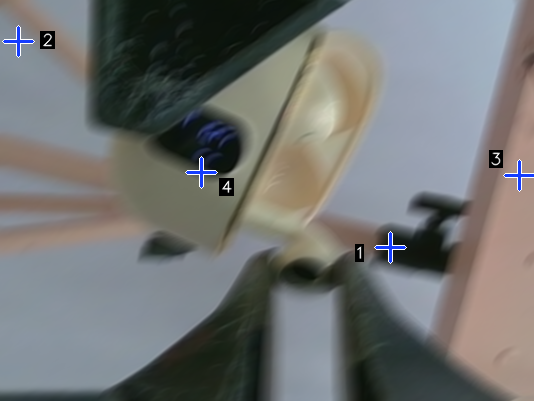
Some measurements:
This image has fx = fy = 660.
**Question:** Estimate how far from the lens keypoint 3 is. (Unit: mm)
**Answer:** 331

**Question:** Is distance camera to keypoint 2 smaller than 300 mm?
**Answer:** No

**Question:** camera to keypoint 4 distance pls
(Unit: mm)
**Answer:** 129

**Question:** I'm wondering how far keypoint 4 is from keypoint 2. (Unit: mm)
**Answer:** 583

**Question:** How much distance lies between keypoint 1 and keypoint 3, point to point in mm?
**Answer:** 94

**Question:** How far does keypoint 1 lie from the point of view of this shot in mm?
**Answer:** 394

